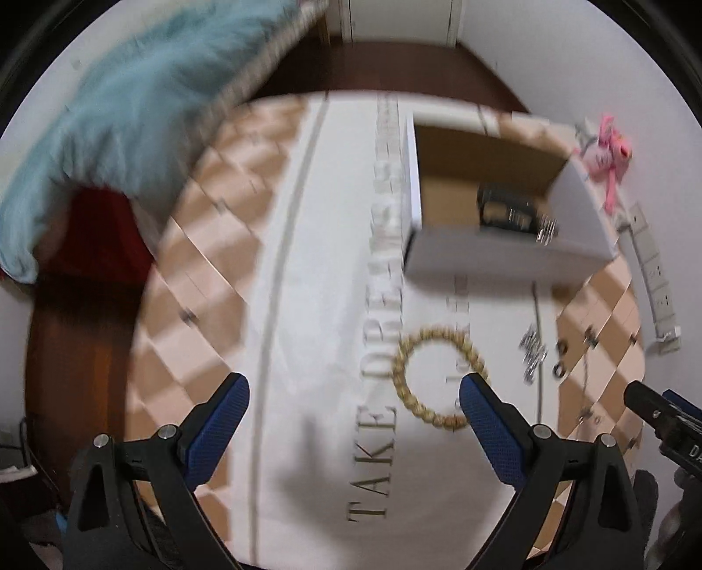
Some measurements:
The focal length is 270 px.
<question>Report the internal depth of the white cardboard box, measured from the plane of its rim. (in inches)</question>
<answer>2.8 inches</answer>
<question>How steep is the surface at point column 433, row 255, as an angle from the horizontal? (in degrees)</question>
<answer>87 deg</answer>
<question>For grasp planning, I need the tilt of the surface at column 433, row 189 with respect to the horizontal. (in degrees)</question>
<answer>2 deg</answer>
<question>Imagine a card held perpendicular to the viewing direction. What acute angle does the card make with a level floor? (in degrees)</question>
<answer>22 deg</answer>
